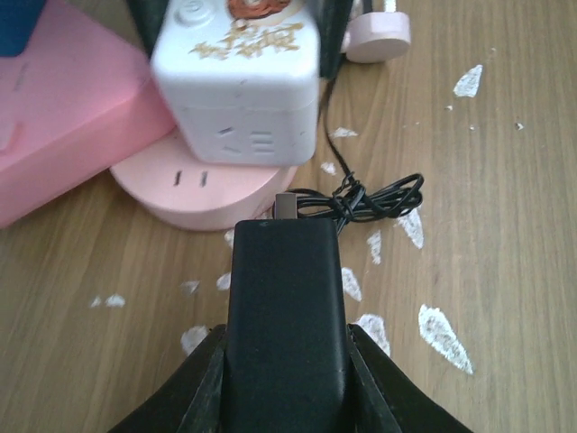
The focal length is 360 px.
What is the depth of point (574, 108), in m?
0.211
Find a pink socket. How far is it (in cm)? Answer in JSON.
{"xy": [377, 36], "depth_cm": 19.1}
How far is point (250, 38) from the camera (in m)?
0.116
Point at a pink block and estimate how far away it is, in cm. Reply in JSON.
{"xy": [83, 105], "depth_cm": 15.0}
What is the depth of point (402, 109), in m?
0.213
